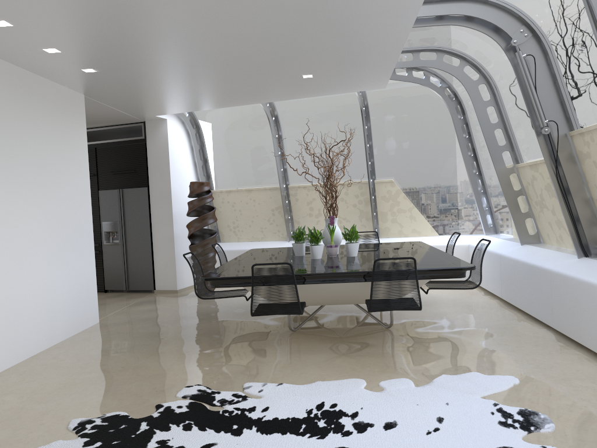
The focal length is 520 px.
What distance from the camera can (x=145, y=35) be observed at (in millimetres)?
4471

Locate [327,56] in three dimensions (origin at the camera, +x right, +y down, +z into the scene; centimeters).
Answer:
(30, -174, 540)

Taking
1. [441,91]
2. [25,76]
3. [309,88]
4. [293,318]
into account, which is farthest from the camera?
[441,91]

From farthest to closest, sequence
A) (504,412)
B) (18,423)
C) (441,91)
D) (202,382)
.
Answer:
(441,91) → (202,382) → (18,423) → (504,412)

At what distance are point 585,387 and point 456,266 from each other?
138cm

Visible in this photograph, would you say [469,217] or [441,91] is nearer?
[441,91]

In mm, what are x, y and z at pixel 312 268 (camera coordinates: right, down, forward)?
(138, 425, 4992)

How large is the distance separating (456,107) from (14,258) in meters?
6.34

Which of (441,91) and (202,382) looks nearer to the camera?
(202,382)

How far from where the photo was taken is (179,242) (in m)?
8.77

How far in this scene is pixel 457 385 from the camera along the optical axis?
3.75 m

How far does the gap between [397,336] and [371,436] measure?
7.52ft

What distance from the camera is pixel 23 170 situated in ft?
17.0

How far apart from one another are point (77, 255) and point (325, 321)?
3.05 m

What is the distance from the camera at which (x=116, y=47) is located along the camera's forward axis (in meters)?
4.75

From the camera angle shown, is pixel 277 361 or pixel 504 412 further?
pixel 277 361

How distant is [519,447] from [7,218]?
4.65 m

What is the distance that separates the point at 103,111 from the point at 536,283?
20.4 ft

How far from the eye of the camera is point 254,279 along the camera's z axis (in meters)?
4.30

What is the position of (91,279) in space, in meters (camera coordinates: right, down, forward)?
(-2.60, 0.69, 6.50)

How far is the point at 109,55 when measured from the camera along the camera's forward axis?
4959 millimetres

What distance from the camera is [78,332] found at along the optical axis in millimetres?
6126

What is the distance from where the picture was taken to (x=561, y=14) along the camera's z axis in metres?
4.33
